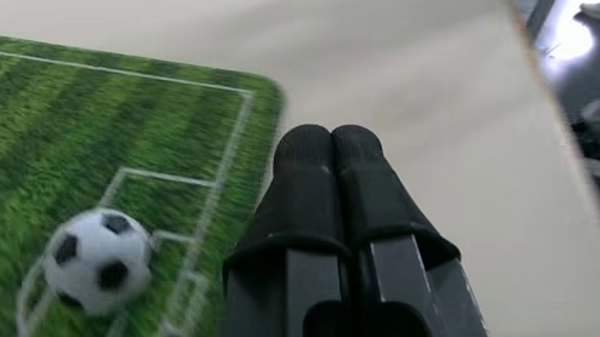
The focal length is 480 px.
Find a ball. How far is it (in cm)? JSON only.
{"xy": [97, 257], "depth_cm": 10.7}
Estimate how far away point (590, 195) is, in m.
0.16
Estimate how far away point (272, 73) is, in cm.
20.6
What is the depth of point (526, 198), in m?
0.16
